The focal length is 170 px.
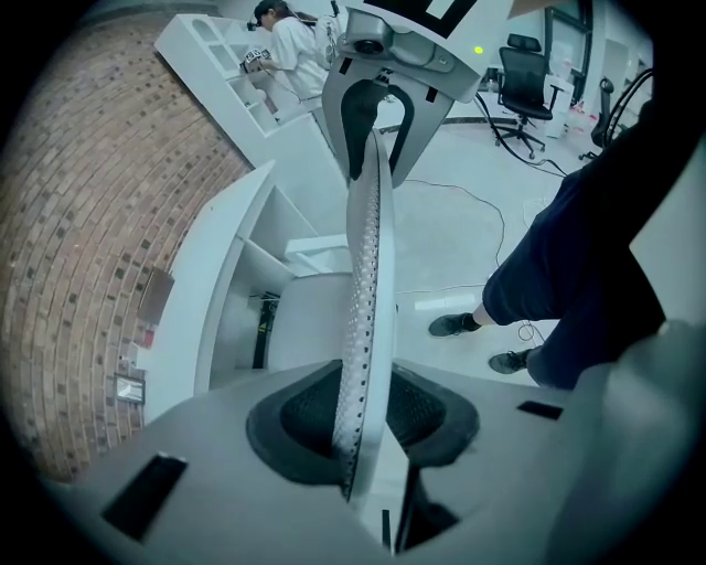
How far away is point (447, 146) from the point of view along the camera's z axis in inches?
51.49

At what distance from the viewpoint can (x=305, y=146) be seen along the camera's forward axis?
0.95 m

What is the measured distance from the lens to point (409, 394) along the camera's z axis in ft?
0.23

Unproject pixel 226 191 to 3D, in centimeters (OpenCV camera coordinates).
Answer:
(-60.9, -42.0, 61.7)

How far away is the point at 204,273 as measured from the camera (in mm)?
385

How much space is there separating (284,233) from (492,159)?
6.204 feet

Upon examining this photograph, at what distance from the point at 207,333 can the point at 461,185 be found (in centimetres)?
165.5

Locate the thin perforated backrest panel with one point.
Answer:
(363, 276)

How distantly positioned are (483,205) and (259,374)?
177.8cm

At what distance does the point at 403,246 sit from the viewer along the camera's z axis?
3.342ft

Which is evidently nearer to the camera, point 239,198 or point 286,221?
point 239,198

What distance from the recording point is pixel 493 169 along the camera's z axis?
40.32 inches

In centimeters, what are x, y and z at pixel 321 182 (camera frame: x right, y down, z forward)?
(-27.8, -80.3, 124.2)

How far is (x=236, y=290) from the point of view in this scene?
841 mm

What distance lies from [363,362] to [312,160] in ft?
4.55

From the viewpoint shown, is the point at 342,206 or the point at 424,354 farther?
the point at 342,206

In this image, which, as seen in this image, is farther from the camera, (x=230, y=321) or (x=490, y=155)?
(x=490, y=155)

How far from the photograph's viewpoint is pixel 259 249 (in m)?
0.55
